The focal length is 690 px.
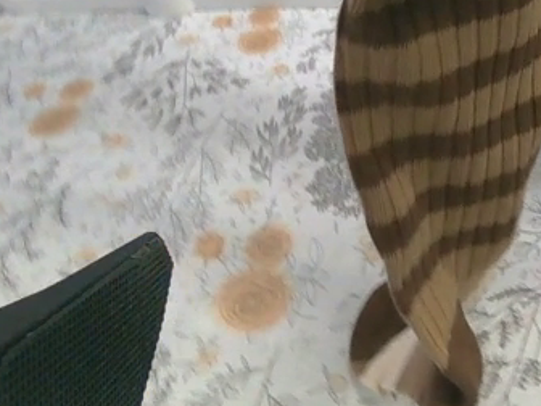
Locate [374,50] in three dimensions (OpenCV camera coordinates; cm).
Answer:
(2.7, -3.9, 17.5)

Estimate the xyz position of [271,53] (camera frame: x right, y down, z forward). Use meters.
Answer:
(0.002, -0.128, 0.594)

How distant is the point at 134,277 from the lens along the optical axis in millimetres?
135

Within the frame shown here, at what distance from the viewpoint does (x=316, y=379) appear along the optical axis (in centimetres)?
37.1

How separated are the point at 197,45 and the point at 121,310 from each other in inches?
20.53

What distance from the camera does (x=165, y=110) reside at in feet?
1.856

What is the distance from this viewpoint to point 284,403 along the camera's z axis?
0.366 metres

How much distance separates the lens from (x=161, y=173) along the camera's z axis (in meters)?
0.513

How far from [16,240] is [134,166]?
91 mm

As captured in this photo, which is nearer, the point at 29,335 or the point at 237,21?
the point at 29,335

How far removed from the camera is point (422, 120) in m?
0.193

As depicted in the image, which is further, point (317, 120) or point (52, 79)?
point (52, 79)

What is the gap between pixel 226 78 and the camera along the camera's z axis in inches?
22.88

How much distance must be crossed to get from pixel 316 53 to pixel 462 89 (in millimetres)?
402

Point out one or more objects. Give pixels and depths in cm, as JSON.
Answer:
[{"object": "sock", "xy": [448, 124], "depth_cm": 19.7}]

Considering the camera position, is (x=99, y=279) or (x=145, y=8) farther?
(x=145, y=8)

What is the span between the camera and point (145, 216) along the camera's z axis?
1.589 ft

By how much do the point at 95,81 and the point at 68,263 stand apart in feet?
0.671
